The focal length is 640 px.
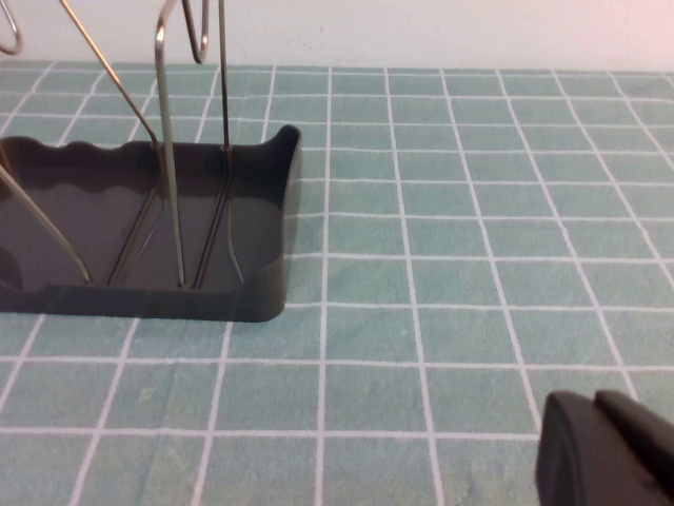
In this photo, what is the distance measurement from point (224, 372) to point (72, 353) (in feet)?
0.252

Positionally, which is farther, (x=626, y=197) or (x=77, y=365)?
(x=626, y=197)

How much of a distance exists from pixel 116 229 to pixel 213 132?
120 mm

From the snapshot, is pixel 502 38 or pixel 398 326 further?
pixel 502 38

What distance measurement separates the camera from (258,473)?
273 millimetres

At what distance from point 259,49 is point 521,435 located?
1.332ft

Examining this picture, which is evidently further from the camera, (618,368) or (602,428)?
(618,368)

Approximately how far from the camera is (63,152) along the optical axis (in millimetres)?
450

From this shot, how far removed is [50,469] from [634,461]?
0.251 metres

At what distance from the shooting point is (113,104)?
522 mm

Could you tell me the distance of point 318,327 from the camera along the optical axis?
13.18 inches

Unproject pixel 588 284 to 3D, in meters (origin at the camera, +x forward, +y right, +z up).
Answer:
(0.366, 0.144, -0.010)

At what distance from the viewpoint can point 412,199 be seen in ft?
1.380

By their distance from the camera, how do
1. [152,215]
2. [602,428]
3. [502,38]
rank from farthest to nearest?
[502,38]
[152,215]
[602,428]

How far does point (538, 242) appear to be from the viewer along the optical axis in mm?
392

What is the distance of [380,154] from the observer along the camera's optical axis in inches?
18.11

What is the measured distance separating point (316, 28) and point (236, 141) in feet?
0.481

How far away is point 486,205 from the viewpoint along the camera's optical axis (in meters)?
0.418

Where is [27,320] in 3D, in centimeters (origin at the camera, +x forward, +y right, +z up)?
(33.2, -15.8, -2.8)

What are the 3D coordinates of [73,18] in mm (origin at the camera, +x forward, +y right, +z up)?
(544, -221, 210)

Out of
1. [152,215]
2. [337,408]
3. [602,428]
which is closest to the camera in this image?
[602,428]

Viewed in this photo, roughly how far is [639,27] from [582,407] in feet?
1.779

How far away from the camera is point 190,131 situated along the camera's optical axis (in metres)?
0.480
